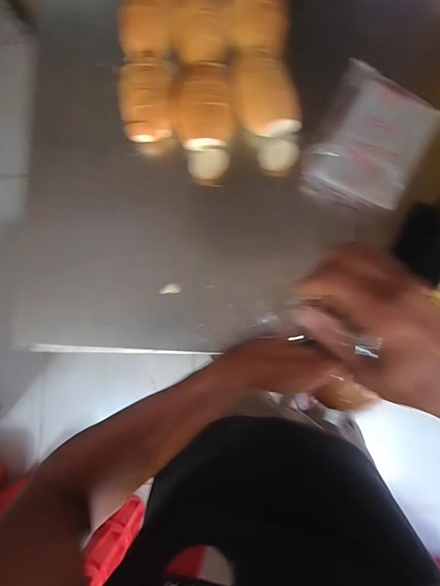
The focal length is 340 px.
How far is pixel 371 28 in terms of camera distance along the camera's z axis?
4.740 ft

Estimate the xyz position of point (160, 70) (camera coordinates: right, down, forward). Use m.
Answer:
(-0.101, -0.378, 0.582)

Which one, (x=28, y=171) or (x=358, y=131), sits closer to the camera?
(x=358, y=131)

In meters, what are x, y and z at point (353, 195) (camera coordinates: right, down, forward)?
(0.222, -0.162, 0.571)

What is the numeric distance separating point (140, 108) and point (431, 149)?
1.588ft

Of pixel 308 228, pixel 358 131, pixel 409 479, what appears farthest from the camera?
pixel 409 479

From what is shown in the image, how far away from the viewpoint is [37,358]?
1388mm

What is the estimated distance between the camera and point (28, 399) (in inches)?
54.64

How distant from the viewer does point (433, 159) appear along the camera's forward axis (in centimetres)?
55.6

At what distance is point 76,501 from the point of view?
0.932ft

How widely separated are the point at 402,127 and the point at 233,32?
326mm

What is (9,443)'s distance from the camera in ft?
4.502

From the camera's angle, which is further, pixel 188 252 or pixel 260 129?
pixel 188 252

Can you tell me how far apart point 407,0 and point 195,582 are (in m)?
1.856

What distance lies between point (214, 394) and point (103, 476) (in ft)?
0.397

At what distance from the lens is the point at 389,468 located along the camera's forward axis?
1345mm

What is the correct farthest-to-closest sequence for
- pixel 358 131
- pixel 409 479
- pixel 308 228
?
pixel 409 479
pixel 308 228
pixel 358 131

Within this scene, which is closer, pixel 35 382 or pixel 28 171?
pixel 28 171

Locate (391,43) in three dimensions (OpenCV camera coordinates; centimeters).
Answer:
(70.5, -102.7, 141.4)

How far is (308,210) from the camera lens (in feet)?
2.017

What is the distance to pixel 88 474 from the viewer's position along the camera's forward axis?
0.294 m

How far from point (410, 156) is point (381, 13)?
1.316 metres

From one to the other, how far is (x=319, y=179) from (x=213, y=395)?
451mm
